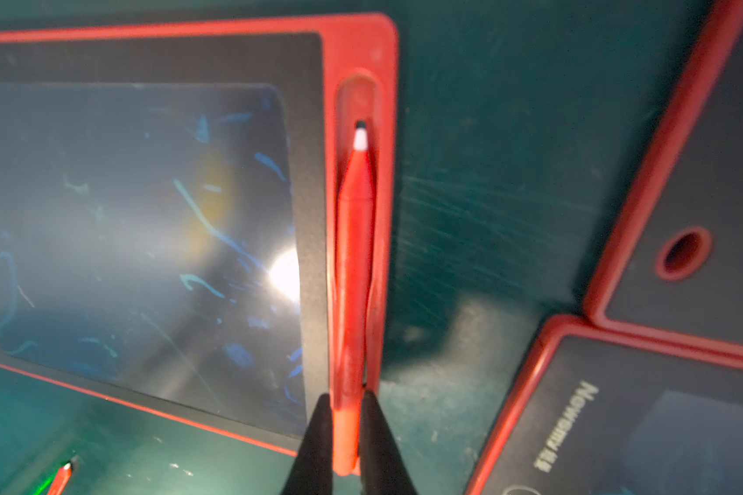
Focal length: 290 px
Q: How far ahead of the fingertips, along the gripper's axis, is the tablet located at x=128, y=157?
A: Approximately 2.8 centimeters
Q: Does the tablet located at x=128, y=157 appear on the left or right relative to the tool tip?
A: Left
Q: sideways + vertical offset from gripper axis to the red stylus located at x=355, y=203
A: 0.1 centimeters to the left, then 6.5 centimeters up
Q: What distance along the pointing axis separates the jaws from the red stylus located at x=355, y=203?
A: Approximately 0.5 centimeters
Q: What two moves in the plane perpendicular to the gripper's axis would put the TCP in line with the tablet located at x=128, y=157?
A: 6.9 centimeters to the left, then 7.1 centimeters up
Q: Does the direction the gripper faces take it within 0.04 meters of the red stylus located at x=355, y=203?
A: No
